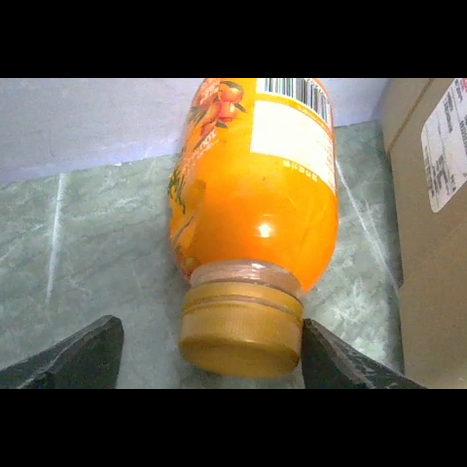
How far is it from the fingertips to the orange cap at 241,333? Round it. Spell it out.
one inch
